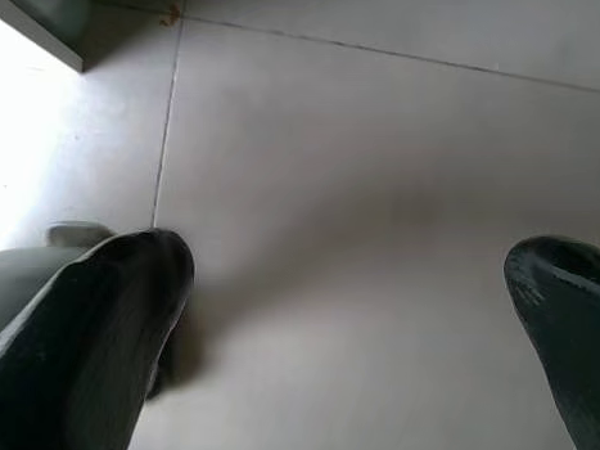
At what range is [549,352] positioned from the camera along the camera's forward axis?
89 millimetres

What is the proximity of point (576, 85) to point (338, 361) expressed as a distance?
1.522 ft

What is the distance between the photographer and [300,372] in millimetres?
644

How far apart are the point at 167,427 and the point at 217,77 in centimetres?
42.1

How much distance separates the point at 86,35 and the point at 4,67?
0.098 m

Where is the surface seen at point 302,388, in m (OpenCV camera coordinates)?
(0.003, 0.200, 0.647)

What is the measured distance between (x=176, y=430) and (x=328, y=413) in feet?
0.605

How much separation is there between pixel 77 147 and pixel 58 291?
1.908ft

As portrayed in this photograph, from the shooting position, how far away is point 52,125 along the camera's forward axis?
59.1cm

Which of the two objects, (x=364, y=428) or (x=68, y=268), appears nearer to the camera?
(x=68, y=268)

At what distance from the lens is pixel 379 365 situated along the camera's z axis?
2.144 feet

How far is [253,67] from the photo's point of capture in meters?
0.608

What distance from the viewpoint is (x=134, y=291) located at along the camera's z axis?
7.6 cm

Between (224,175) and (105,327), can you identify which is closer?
(105,327)

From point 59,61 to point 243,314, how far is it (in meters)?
0.353

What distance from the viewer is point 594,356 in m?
0.076

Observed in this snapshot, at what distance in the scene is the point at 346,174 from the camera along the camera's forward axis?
2.064 feet

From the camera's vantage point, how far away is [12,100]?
0.583 m

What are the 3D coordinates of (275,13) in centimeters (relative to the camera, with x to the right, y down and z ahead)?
(-2.9, -25.2, 60.7)

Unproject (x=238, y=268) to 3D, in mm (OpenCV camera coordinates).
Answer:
(-74, 51, 625)
